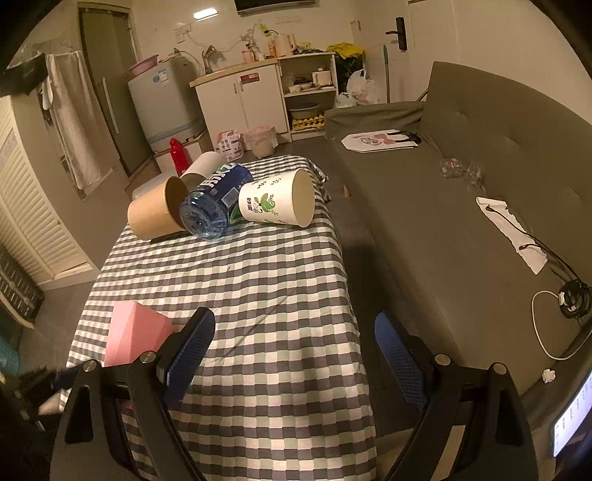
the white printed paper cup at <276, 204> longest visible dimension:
10 cm
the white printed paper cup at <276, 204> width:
6 cm
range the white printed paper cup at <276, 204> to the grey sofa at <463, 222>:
56 cm
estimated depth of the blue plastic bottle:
27 cm
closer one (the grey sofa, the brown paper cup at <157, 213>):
the brown paper cup
